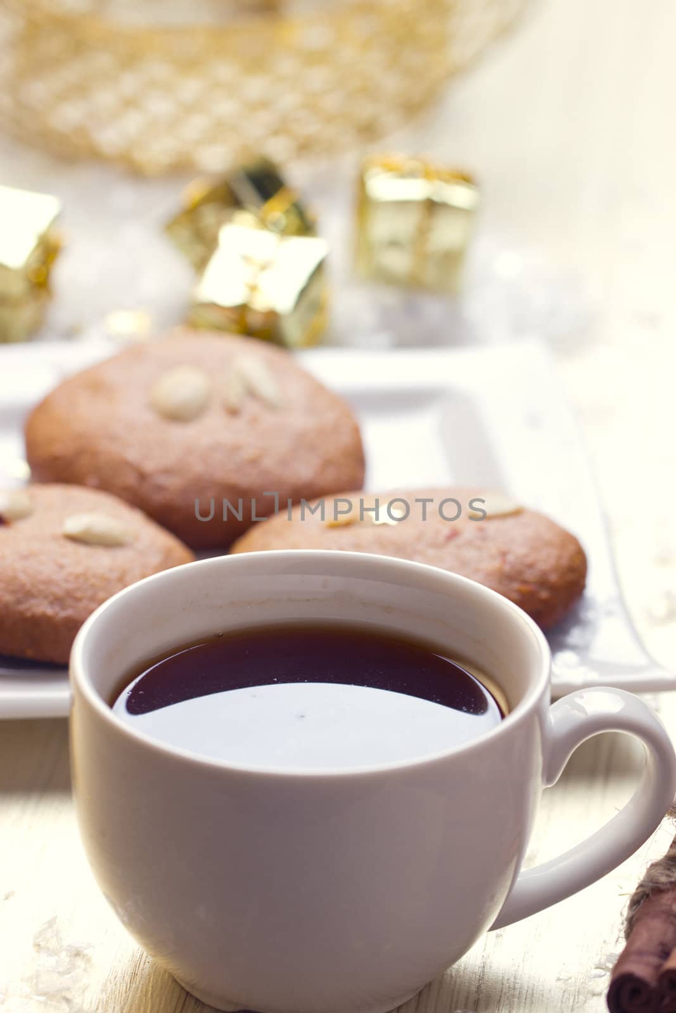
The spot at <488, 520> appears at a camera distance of 38 cm.
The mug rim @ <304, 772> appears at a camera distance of 26 cm.
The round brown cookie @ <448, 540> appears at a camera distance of 38 cm.
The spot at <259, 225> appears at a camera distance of 52 cm.
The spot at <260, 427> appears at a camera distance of 42 cm.
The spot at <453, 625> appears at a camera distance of 30 cm.
